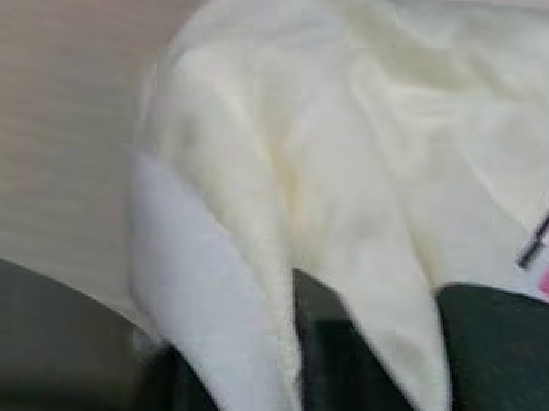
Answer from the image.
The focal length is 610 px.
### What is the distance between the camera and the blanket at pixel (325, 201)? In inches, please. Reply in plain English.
The distance between the lens and the blanket at pixel (325, 201) is 4.5 inches.

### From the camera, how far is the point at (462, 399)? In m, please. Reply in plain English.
Relative to the camera, the point at (462, 399) sits at a depth of 0.095 meters.

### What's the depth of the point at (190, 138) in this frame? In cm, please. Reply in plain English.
Relative to the camera, the point at (190, 138) sits at a depth of 11.1 centimeters.

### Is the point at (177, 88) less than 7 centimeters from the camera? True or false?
False.

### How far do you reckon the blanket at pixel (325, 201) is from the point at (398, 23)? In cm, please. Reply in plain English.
The 3D distance between the blanket at pixel (325, 201) and the point at (398, 23) comes to 7.3 centimeters.

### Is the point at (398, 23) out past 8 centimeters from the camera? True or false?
True.

